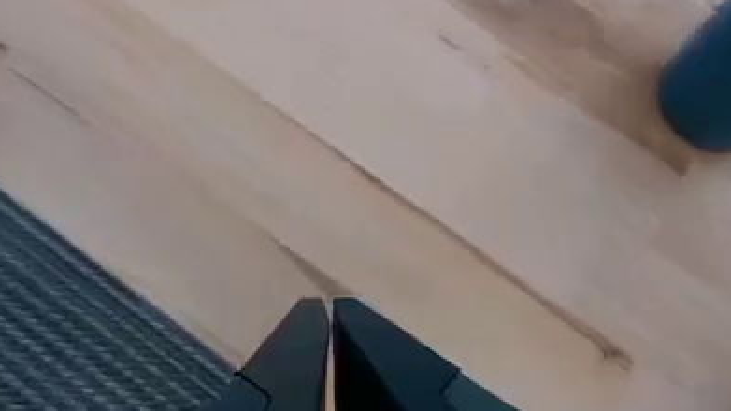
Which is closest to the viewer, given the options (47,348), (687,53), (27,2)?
(47,348)

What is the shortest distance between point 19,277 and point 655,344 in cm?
26.9

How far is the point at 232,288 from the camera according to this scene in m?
0.245

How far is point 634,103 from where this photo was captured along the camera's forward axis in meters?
0.300

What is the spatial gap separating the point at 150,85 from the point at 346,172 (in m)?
0.093

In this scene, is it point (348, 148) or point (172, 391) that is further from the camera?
point (348, 148)

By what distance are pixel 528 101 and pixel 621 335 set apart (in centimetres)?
11.0

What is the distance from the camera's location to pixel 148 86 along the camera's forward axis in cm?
25.6

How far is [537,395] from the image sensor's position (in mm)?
261

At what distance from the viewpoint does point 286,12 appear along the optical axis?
0.907 feet

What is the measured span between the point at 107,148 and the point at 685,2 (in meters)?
0.281

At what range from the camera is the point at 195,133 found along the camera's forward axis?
0.256m

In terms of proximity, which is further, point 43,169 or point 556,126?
point 556,126

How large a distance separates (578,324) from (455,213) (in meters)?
0.070

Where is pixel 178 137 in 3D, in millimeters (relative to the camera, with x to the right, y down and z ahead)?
(-80, -29, 254)

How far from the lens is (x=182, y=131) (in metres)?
0.255

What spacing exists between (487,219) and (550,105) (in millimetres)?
63

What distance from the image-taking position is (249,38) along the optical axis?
270 mm

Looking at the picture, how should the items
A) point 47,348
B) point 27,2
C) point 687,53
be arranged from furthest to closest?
point 687,53 > point 27,2 > point 47,348

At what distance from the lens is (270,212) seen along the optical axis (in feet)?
0.837

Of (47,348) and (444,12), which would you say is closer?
(47,348)

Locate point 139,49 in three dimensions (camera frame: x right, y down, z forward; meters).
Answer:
(-0.100, -0.069, 0.259)

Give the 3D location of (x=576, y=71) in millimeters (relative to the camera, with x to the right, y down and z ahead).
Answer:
(96, -61, 298)
